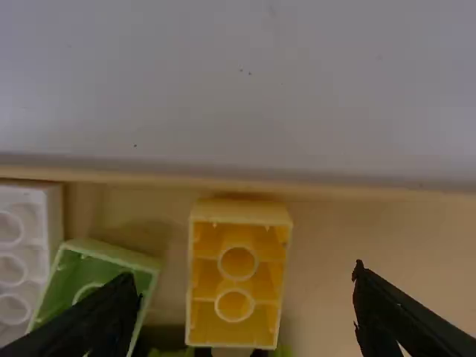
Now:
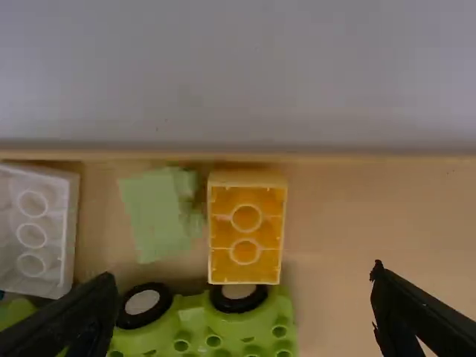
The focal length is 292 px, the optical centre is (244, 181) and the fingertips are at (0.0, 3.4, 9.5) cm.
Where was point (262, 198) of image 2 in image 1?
[260, 237]
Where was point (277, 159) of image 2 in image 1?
[280, 190]
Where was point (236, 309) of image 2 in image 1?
out of view
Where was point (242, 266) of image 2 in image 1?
[230, 324]
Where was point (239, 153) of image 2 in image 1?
[233, 180]
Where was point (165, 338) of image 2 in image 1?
out of view
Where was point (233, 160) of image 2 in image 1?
[224, 188]
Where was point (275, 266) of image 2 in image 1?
[271, 326]
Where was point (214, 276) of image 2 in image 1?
[192, 335]
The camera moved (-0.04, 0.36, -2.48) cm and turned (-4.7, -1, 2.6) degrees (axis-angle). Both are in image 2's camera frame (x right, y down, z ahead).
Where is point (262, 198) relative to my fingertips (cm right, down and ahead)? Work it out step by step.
Same point in image 1: (260, 237)
Lens distortion: small
With the camera's turn undone = (260, 237) rotated by (4.7, 1, -2.6) degrees = (267, 212)
Parallax in y = 212 − 198 = 14 px
Pixels from centre = 212 − 181 = 31 px
Depth = (focal length × move down − pixels from centre × move ahead) ÷ parallax = (292 × 0.36 − 31 × (-2.48)) ÷ 14 = (105.12 − (-76.88)) ÷ 14 = 182 ÷ 14 = 13.0 cm
Right of the camera = (x − centre x) × depth ÷ focal length = (262 − 244) × 13.0 ÷ 292 = 0.8 cm
Down from the camera = (y − centre y) × depth ÷ focal length = (198 − 181) × 13.0 ÷ 292 = 0.8 cm
From the fingertips = (right, down, depth) − fingertips = (0.8, 0.8, 13.0) − (0.0, 3.4, 9.5) = (0.8, -2.6, 3.5) cm
Is that point where the fingertips would close? no
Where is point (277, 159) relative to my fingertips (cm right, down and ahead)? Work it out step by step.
Same point in image 1: (280, 190)
Lens distortion: small
With the camera's turn undone = (280, 190) rotated by (4.7, 1, -2.6) degrees = (285, 164)
Parallax in x = 285 − 277 = 8 px, too small to triangulate
Estimated depth ≈ 13.2 cm
Right of the camera = (x − centre x) × depth ÷ focal length = (277 − 244) × 13.2 ÷ 292 = 1.5 cm
Down from the camera = (y − centre y) × depth ÷ focal length = (159 − 181) × 13.2 ÷ 292 = -1.0 cm
From the fingertips = (right, down, depth) − fingertips = (1.5, -1.0, 13.2) − (0.0, 3.4, 9.5) = (1.5, -4.4, 3.7) cm
Is that point where the fingertips would close? no
